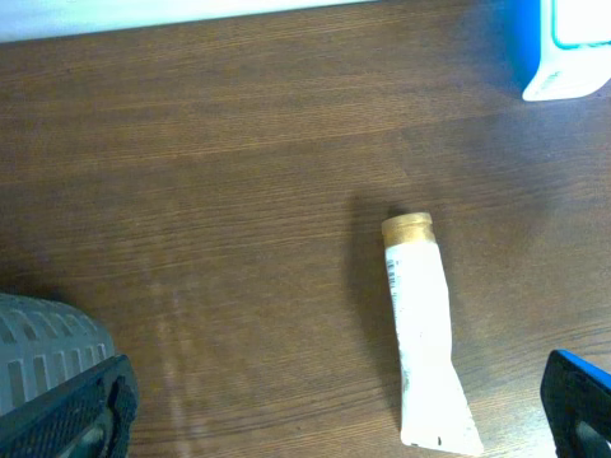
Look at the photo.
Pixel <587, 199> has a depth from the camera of 42 cm.
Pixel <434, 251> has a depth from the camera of 37 cm.
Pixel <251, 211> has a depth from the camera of 42 cm.
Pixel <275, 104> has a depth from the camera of 44 cm.
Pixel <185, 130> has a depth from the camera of 44 cm.
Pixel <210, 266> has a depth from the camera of 41 cm.
